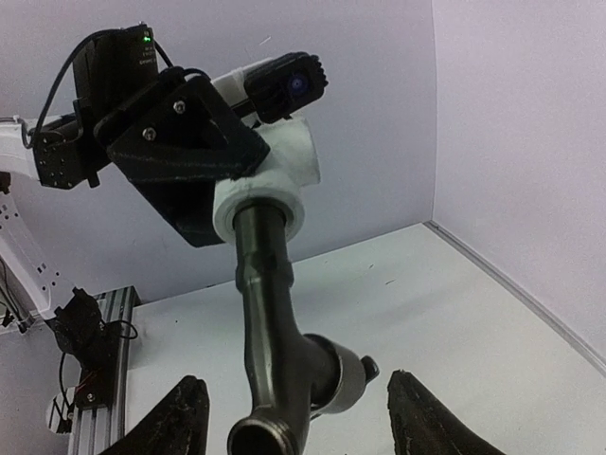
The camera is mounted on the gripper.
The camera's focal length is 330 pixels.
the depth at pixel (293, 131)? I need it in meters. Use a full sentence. The z-distance from the camera to pixel (293, 131) is 0.144m.
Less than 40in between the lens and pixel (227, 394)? Yes.
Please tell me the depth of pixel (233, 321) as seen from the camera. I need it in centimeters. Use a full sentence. Looking through the camera, pixel (233, 321) is about 57.6cm away.
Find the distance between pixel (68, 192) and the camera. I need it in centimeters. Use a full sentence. The distance between the lens and pixel (68, 192) is 52.7cm.
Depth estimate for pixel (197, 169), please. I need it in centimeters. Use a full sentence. The camera sees pixel (197, 169) at a depth of 13.2cm.
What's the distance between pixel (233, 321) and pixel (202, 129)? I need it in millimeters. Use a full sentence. The estimated distance from pixel (202, 129) to pixel (233, 321) is 476mm.
